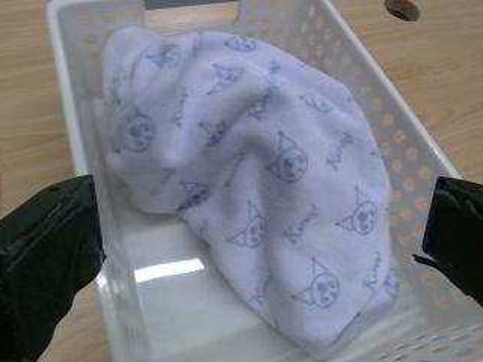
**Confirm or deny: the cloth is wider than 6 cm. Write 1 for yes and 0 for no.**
1

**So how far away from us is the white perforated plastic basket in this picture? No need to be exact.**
21 cm

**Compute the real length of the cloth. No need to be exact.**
27 cm

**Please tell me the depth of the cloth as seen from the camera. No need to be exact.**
21 cm

